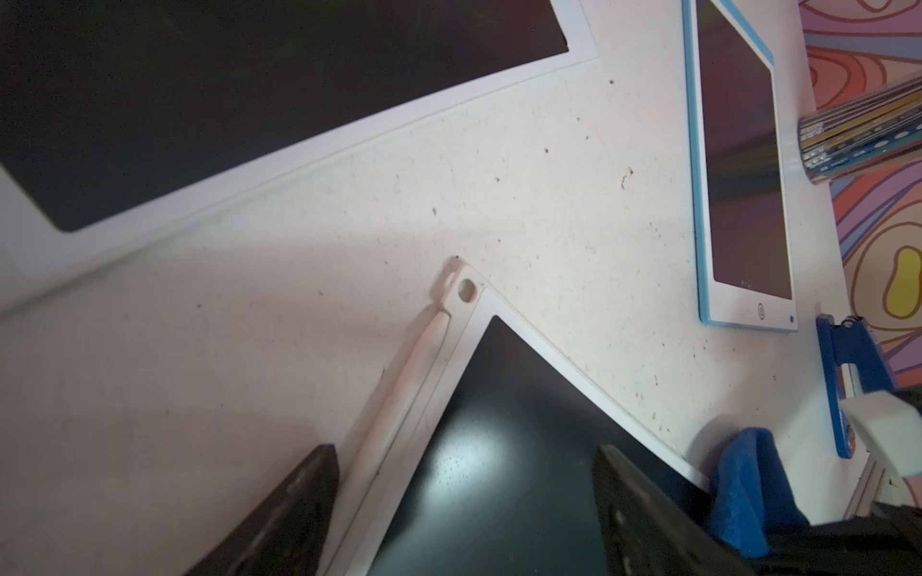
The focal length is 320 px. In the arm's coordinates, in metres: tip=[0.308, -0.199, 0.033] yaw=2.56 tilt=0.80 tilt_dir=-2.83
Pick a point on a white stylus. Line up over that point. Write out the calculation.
White stylus: pixel (399, 389)
Going straight down, the gripper lands at: (429, 444)
Offset right in the image ≈ -0.011 m
Offset up in the image ≈ 0.019 m
Image right, in the arm's axes = (cos(yaw), sin(yaw)) = (cos(2.56), sin(2.56)) = (-0.836, 0.549)
Image up, in the arm's axes = (-sin(yaw), cos(yaw)) = (-0.549, -0.836)
Move = offset right × image right + offset up × image up = -0.011 × (-0.836, 0.549) + 0.019 × (-0.549, -0.836) = (-0.001, -0.022) m
Goal = tip + move = (0.308, -0.199) + (-0.001, -0.022) = (0.307, -0.221) m
Length of the move = √((-0.001)² + (-0.022)²) = 0.022 m
Lined up already (within 0.02 m)? 0.022 ≥ 0.02, so no
